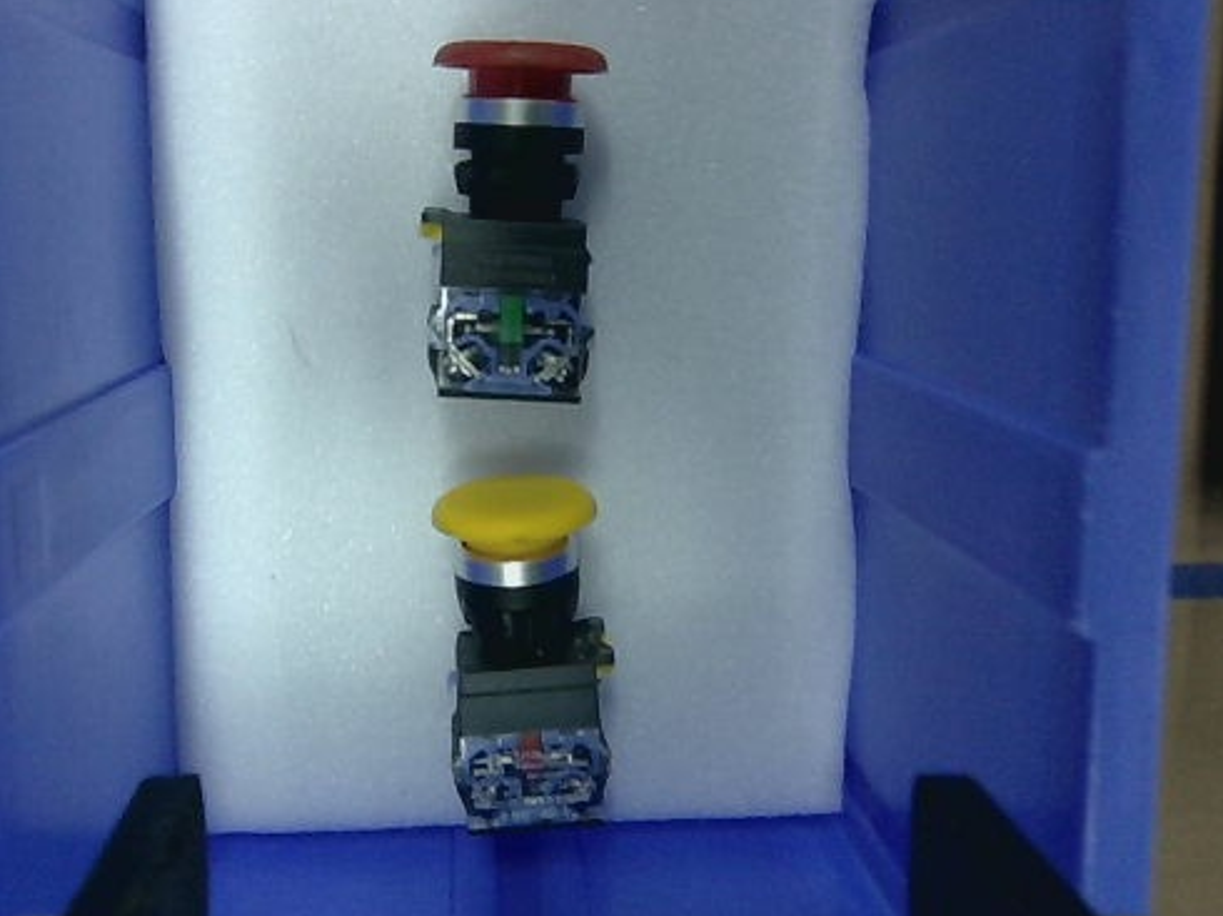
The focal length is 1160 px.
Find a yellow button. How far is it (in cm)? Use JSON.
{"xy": [512, 517], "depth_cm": 26.0}
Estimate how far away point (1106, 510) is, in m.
0.18
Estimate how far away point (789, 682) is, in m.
0.29
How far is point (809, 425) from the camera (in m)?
0.29
